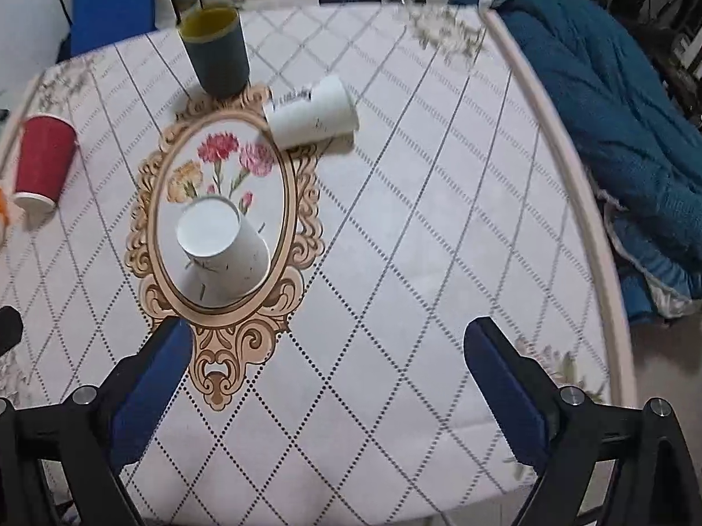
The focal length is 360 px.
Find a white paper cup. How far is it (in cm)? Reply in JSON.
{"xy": [321, 111], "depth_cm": 35.9}
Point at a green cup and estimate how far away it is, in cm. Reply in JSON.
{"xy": [221, 77], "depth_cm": 40.7}
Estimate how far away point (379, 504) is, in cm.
24.9
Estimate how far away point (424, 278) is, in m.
0.342
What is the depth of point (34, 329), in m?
0.318
